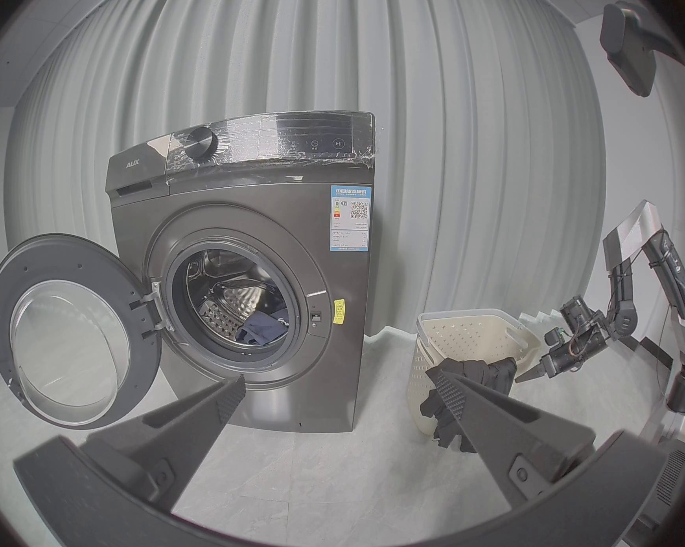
Operator: The spot at column 477, row 289 further away than the spot at column 165, row 373?
Robot: Yes
Operator: How far does the washing machine at column 275, row 202 lie from the point of view of this shot? Spell it out. Not visible? Then just say can't see it.
Robot: Thirty-two centimetres
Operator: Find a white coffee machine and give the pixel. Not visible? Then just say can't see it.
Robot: can't see it
